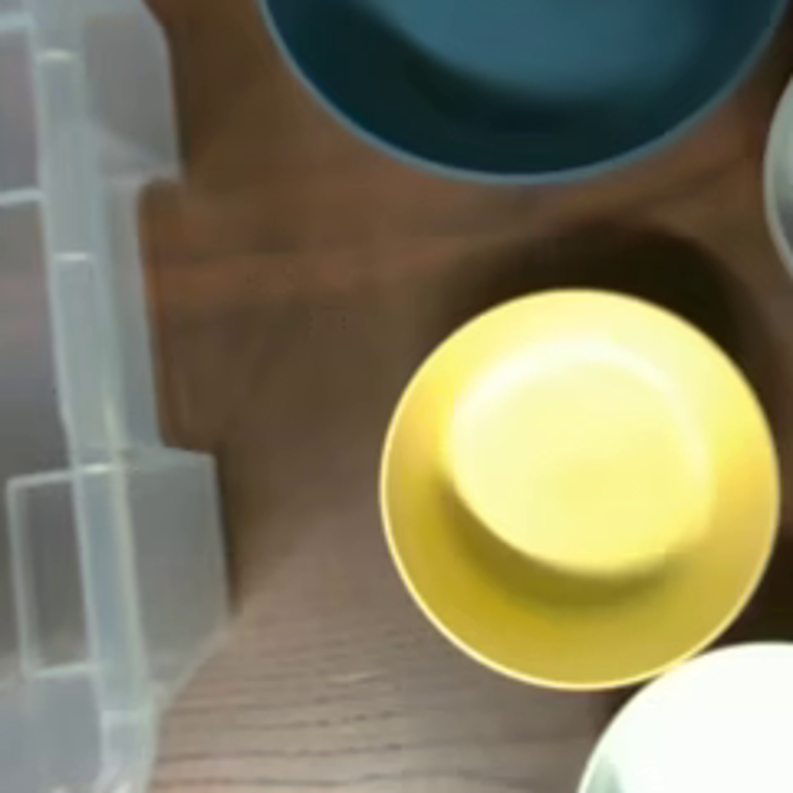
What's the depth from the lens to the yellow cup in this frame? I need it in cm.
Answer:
36.6
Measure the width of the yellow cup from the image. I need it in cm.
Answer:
12.2
